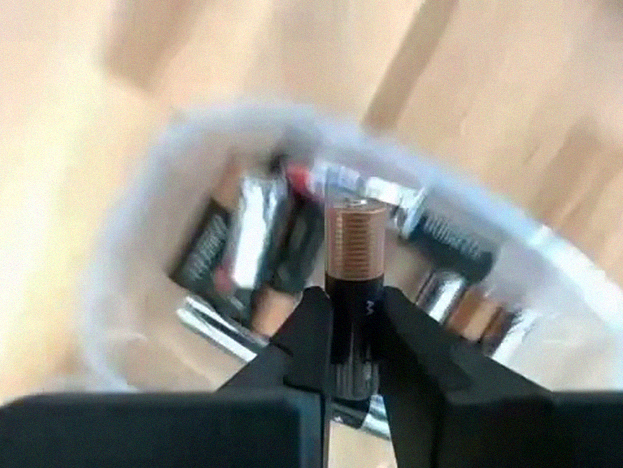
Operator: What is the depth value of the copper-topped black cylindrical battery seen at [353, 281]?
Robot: Approx. 95 millimeters.
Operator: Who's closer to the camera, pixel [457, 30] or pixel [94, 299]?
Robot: Pixel [457, 30].
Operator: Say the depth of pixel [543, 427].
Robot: Approx. 39 millimeters.
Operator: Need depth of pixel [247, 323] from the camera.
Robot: Approx. 168 millimeters.
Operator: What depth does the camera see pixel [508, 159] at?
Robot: Approx. 168 millimeters.
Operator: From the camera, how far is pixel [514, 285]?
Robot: Approx. 166 millimeters.
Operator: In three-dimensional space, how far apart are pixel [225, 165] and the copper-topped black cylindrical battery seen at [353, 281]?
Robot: Approx. 102 millimeters.
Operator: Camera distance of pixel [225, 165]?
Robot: Approx. 178 millimeters.
